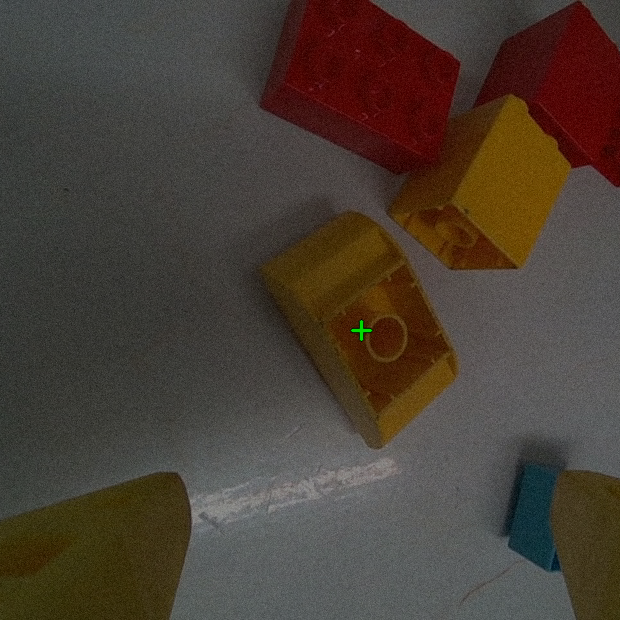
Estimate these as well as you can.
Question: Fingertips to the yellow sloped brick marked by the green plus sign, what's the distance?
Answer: 0.051 metres

